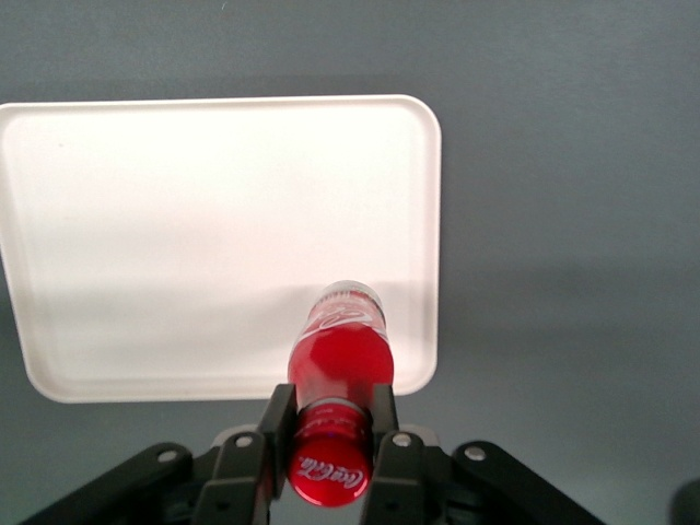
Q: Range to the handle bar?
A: This photo doesn't show any handle bar.
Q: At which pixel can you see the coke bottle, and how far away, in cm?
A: column 340, row 357, 17.9 cm
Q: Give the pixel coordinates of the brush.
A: I don't see the brush anywhere in the frame.
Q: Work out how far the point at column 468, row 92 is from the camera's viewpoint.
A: 35.2 cm
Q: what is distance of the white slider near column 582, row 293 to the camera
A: I can't find the white slider in this picture.
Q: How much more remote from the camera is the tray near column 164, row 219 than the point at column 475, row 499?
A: 27.2 cm
